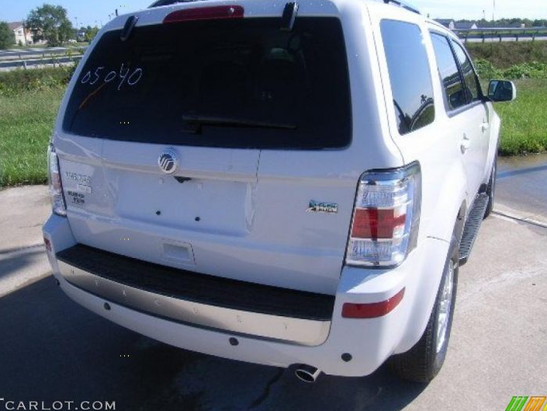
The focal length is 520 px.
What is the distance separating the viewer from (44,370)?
3.06 meters

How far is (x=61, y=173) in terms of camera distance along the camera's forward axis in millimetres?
2882

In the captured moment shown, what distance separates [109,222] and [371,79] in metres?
1.51

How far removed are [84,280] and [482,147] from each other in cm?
319

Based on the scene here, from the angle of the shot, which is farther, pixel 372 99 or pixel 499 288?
pixel 499 288

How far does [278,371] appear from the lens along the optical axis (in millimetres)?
3034

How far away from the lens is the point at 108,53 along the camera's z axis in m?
2.84

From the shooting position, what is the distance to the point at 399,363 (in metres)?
2.78

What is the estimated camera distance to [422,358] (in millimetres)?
2709

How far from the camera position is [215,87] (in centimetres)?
242

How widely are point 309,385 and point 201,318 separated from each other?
91 centimetres

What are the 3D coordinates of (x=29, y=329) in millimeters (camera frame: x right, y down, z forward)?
(-1645, 838, 3522)

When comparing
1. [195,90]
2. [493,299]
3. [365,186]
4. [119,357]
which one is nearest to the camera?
[365,186]

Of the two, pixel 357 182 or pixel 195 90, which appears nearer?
pixel 357 182

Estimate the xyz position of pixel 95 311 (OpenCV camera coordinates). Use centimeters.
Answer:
(-94, 56, 276)

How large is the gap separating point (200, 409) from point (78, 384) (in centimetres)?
74

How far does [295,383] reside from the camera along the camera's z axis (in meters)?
2.93

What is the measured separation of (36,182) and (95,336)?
14.5 feet

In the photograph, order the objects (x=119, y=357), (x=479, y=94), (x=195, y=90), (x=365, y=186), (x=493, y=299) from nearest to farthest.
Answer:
(x=365, y=186), (x=195, y=90), (x=119, y=357), (x=493, y=299), (x=479, y=94)

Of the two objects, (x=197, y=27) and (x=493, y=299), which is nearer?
(x=197, y=27)

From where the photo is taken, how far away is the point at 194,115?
237cm

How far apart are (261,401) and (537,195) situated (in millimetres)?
5090

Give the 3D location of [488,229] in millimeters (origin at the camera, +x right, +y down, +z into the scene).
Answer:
(2179, 243, 5257)
